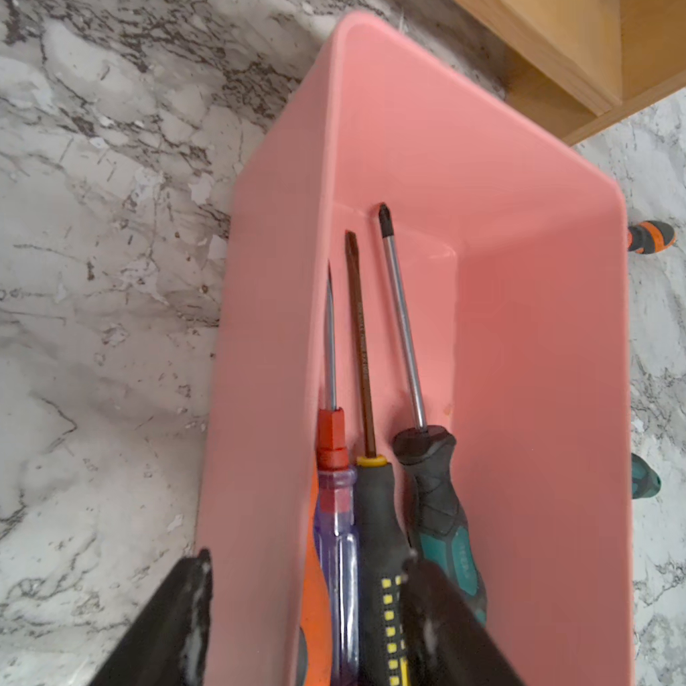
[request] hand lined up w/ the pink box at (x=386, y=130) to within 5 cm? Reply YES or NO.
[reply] NO
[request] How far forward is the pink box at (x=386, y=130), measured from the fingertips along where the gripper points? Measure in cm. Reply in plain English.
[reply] The remaining forward travel before the fingers are even with the pink box at (x=386, y=130) is 10.7 cm.
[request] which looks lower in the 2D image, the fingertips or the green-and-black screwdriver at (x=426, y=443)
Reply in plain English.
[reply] In the 2D image, the fingertips appear lower than the green-and-black screwdriver at (x=426, y=443).
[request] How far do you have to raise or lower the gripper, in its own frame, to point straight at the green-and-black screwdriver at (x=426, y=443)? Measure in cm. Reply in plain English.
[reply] For the arm to point straight at the green-and-black screwdriver at (x=426, y=443), its up/down shift in the gripper's frame is 4.2 cm down.
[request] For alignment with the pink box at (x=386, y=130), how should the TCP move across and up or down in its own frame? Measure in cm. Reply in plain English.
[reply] To center the pink box at (x=386, y=130) on the tool axis, the gripper moves 2.9 cm right and 7.3 cm up.
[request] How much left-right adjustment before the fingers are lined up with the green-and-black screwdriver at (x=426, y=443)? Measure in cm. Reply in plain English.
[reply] The left/right displacement of the green-and-black screwdriver at (x=426, y=443) relative to the tool tip is 5.3 cm right.
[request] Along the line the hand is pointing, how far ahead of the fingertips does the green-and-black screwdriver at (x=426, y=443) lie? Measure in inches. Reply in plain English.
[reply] Counting only the direction the gripper points, the green-and-black screwdriver at (x=426, y=443) is ahead of the jaw tips by 3.5 in.
